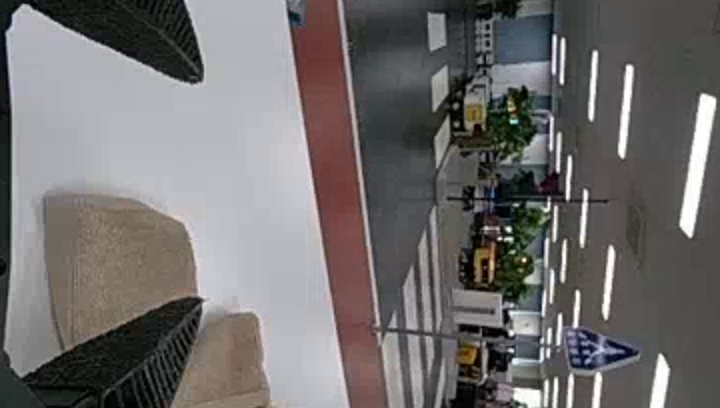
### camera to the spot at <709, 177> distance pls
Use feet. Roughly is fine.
Its depth is about 11 feet.

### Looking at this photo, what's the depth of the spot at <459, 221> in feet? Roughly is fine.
It's roughly 31 feet from the lens.

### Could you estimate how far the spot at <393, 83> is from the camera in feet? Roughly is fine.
Roughly 14 feet from the viewpoint.

